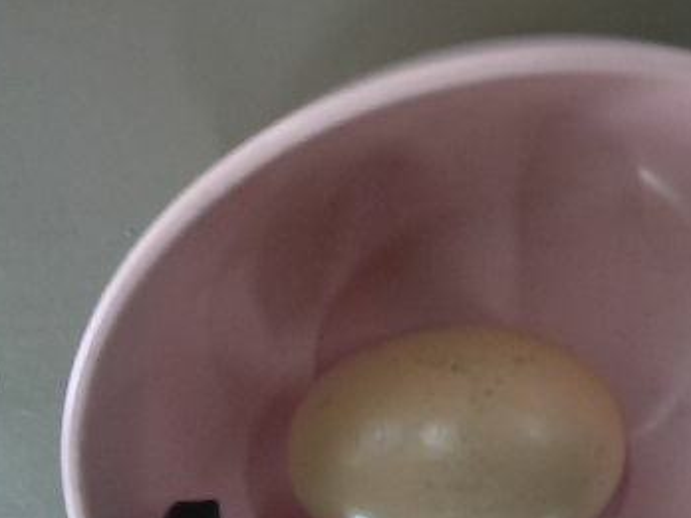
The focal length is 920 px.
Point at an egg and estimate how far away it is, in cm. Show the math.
Position in the image: (451, 453)
Edge pixels: (288, 451), (626, 451)
Apparent span = 626 - 288 = 338 px
Physical span: about 5.9 cm
Distance from the camera = focal length * physical span / apparent span = 920 * 5.9 / 338 = 16.1 cm
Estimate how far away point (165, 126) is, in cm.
16.5
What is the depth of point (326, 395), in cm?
16.0
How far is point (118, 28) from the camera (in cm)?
15.8
